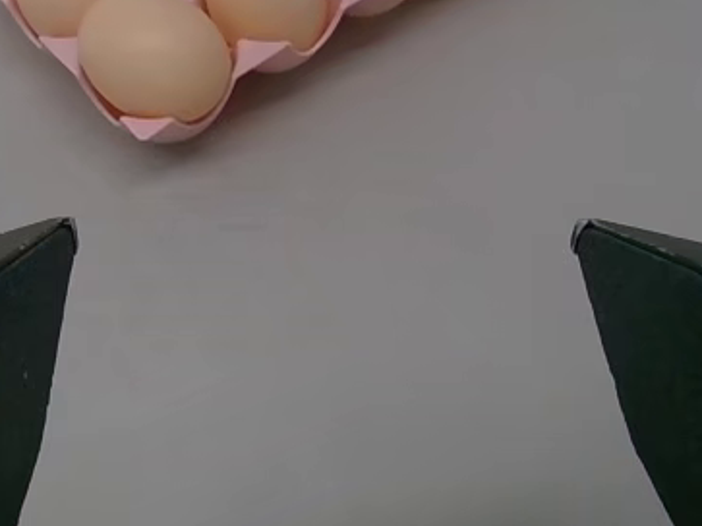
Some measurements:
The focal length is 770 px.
Query: What is the distance between point 273,62 and point 107,200, measured point to point? Give it in inches.
Result: Approx. 2.7 inches.
Query: What depth would a depth sensor at the camera report for point 283,258? Give it in inches.
Result: Approx. 8.6 inches.
Query: how about point 615,325, is it farther than 7 inches from the camera
Result: No.
Query: Measure how far point 615,325 and point 190,337 are from each other. Give it in inches.
Result: Approx. 5.0 inches.
Query: distance from camera to point 107,200? Give it in inches.
Result: Approx. 8.9 inches.
Query: Compute the norm of the vector from point 283,258 to point 424,122. Give it in inches.
Result: Approx. 2.8 inches.
Query: For this image, is point 190,337 less than 5 inches away from the camera?
Result: No.
Query: Point 424,122 is how far from the camera? Give it in inches.
Result: Approx. 10.0 inches.
